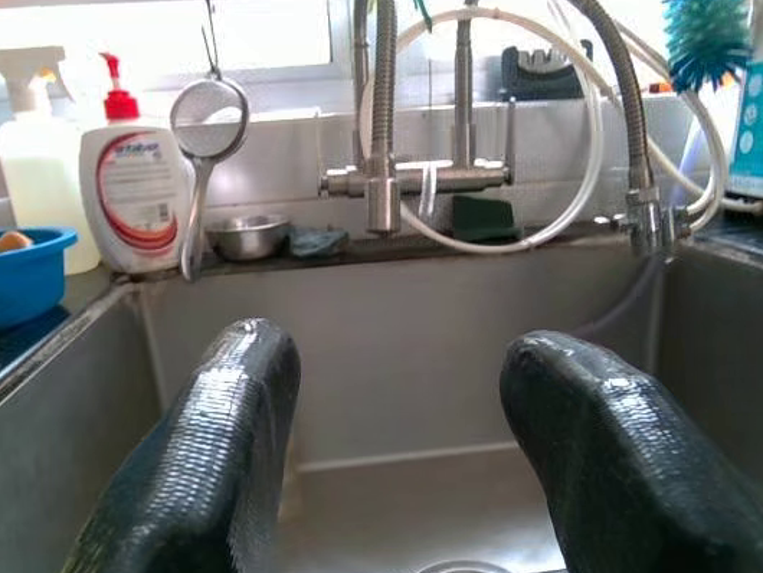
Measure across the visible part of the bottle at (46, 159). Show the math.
True size ~ 6.8 cm
Endpoints: (1, 167), (76, 155)
Apparent size = sqrt((76 - 1)**2 + (167 - 155)**2) = 76 px
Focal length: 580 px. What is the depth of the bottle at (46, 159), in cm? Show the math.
Distance from the camera = focal length * true size / apparent size = 580 * 6.8 / 76 = 51.9 cm
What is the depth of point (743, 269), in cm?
46.0
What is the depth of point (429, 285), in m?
0.548
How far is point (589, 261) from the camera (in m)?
0.556
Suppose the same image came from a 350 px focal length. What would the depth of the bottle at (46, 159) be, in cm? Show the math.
Distance from the camera = focal length * true size / apparent size = 350 * 6.8 / 76 = 31.3 cm
